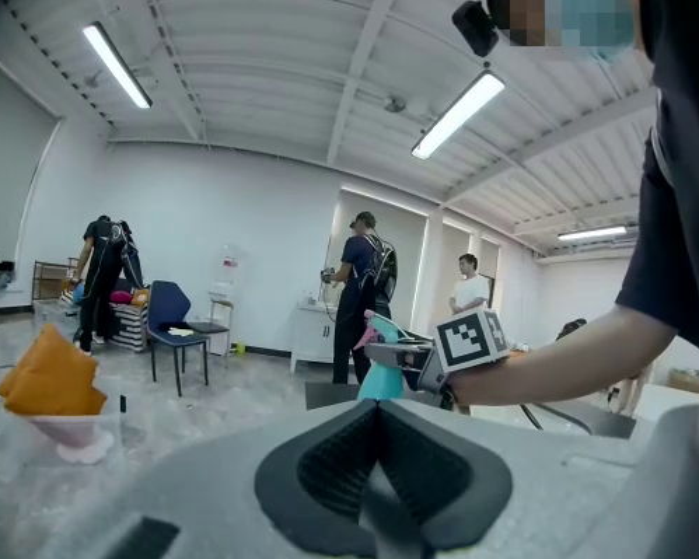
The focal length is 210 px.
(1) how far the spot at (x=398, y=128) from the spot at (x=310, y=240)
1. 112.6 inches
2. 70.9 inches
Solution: 2
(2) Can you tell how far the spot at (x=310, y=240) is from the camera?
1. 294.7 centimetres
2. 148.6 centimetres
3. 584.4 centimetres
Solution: 1
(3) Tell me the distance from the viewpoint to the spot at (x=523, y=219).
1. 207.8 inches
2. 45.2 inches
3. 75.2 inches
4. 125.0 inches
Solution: 4
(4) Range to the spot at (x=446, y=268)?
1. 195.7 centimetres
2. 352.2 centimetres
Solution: 2
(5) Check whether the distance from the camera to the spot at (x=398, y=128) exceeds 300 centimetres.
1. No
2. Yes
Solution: 1
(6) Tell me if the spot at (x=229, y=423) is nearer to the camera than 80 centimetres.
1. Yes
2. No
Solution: 2
